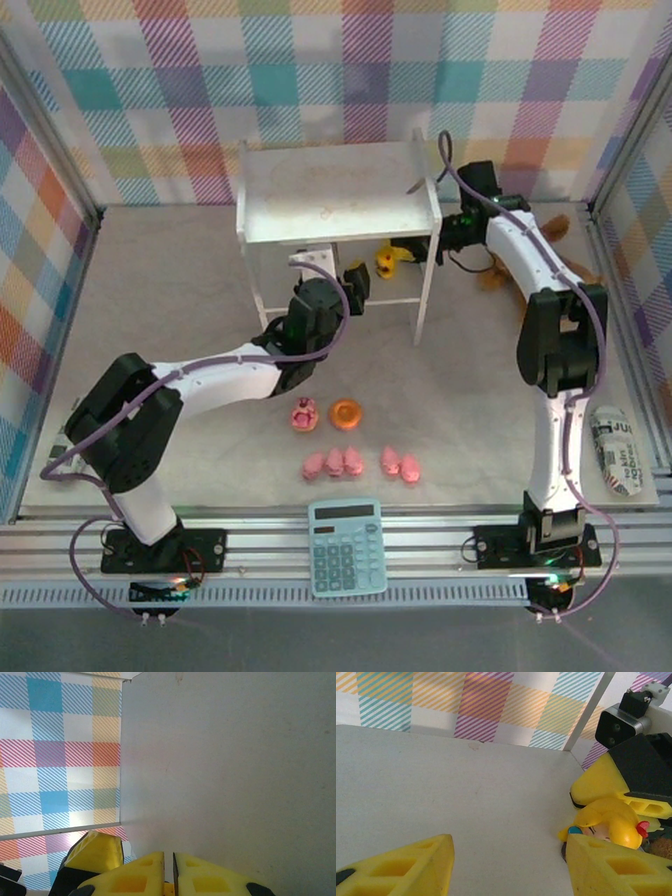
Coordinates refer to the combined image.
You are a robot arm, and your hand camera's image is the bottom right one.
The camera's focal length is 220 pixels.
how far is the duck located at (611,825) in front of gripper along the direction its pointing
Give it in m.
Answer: Estimated 0.024 m.
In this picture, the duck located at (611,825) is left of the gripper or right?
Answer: It's right for the duck located at (611,825).
